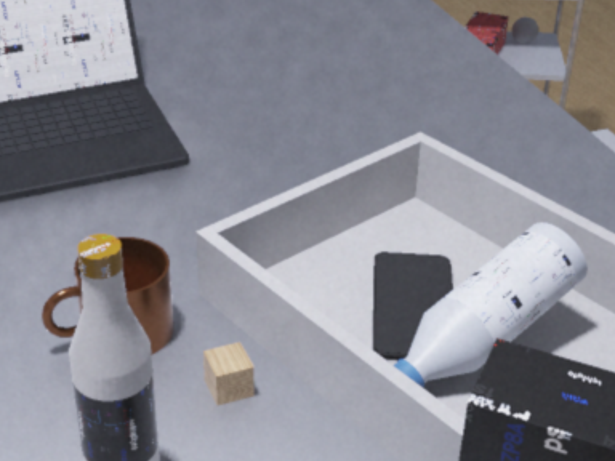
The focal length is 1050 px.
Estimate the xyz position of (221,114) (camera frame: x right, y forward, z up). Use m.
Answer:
(-0.110, 1.343, 0.149)

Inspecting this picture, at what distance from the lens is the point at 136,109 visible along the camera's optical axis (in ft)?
4.34

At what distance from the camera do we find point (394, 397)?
845mm

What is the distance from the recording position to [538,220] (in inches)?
41.73

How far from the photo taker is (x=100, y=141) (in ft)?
4.12

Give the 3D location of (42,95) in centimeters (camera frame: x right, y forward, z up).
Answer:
(-34.3, 133.7, 17.6)

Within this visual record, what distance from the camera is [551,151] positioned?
128.2 centimetres

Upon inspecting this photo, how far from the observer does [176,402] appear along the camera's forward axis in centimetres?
91.6

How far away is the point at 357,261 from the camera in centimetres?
108.8

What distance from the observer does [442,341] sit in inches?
35.70

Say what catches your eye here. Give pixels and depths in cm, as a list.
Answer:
- phone (405,298): 102.8 cm
- bottle (495,304): 91.9 cm
- cube (228,373): 89.9 cm
